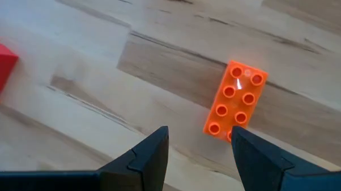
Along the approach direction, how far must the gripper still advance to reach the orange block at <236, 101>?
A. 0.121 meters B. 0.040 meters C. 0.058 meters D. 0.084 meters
B. 0.040 meters

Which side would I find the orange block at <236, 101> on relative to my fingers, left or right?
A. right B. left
A. right

